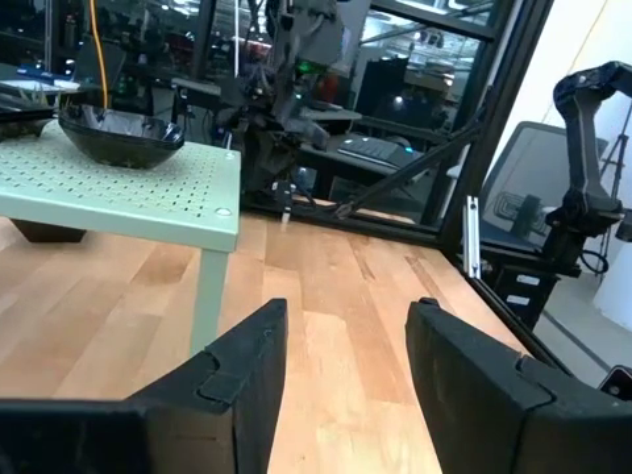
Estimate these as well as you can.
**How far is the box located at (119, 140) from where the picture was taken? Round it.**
11 inches

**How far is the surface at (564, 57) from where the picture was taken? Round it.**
101 inches

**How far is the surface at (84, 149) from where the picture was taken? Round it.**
11 inches

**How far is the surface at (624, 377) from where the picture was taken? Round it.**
16 inches

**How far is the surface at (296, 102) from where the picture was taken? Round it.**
20 inches

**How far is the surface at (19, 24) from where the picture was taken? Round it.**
94 inches

